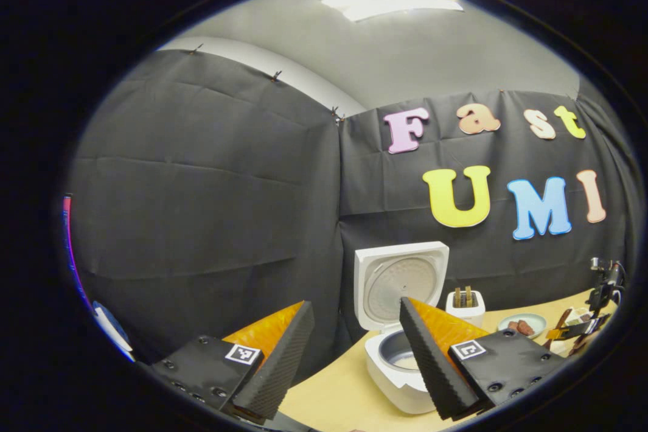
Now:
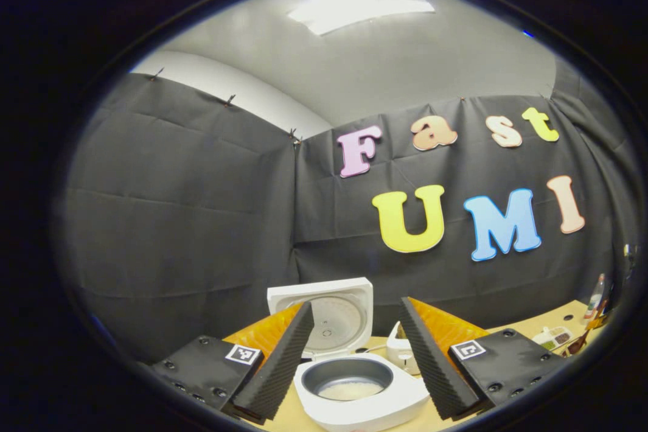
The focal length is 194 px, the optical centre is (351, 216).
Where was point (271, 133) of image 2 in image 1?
[315, 109]
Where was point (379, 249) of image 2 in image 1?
[428, 222]
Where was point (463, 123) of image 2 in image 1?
[504, 113]
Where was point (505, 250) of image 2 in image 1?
[542, 232]
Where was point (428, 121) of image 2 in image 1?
[473, 108]
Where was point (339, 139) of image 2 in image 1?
[385, 118]
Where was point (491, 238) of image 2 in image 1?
[530, 219]
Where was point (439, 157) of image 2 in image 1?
[484, 141]
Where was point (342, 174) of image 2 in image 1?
[391, 151]
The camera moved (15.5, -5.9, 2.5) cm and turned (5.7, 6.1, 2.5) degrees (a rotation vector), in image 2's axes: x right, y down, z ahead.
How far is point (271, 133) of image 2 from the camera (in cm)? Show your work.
In image 1: (315, 109)
Lens distortion: too large to triangulate
Estimated depth: about 117.4 cm
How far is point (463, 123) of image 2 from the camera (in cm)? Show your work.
In image 1: (504, 113)
Lens distortion: too large to triangulate
Estimated depth: about 79.1 cm
